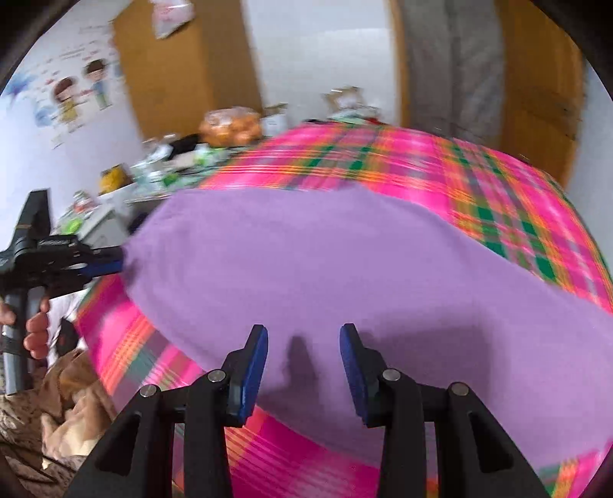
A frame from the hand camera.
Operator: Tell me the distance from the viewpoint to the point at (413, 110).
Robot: ~1314 millimeters
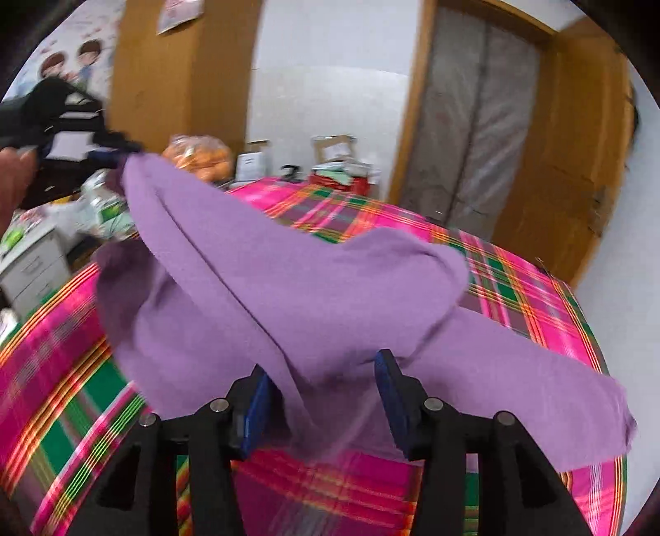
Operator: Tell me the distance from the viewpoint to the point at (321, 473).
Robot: ~120 millimeters
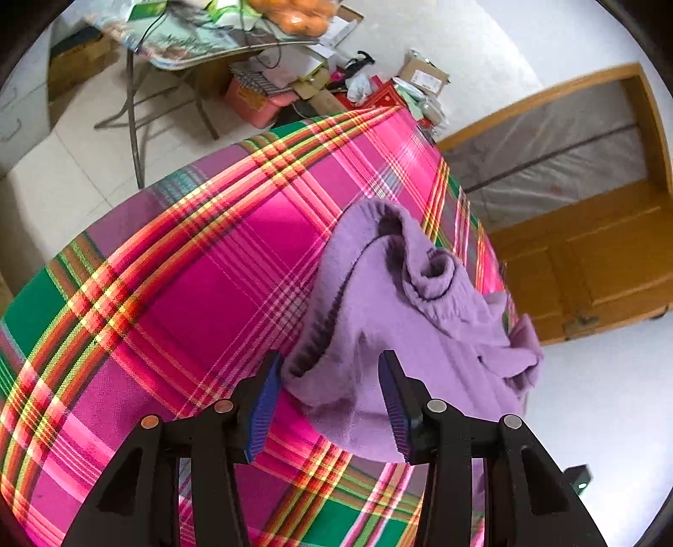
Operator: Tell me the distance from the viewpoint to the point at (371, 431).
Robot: ~123 millimeters
